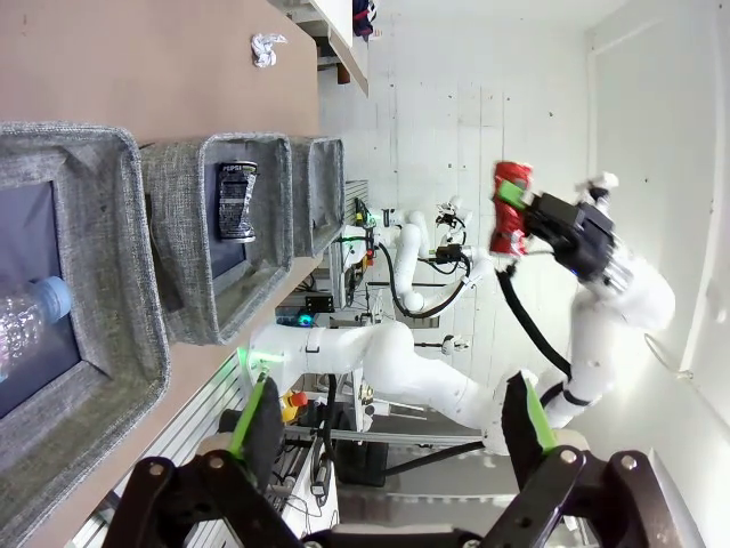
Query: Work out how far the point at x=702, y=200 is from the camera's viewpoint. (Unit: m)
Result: roughly 1.60 m
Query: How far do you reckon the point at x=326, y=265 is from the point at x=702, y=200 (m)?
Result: roughly 1.98 m
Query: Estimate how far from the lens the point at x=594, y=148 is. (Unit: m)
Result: roughly 2.89 m
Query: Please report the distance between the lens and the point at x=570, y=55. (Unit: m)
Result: roughly 2.75 m
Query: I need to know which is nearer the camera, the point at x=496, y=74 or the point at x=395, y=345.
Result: the point at x=395, y=345
